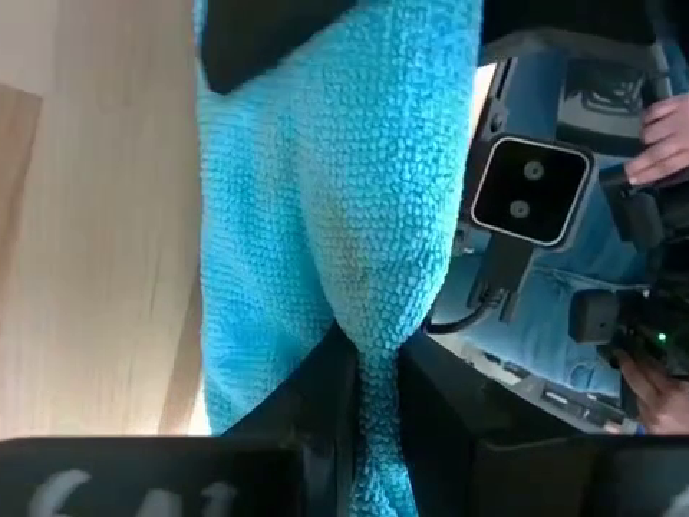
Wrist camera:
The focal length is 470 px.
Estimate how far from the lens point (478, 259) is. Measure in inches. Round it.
It's roughly 9in from the lens.
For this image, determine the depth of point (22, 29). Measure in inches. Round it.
It's about 3in away.
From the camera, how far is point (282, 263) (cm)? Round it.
About 10cm.
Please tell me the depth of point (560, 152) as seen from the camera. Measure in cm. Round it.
I'd estimate 21cm.
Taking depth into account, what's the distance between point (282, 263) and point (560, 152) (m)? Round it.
Looks like 0.16m.
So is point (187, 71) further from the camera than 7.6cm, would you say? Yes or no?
Yes.
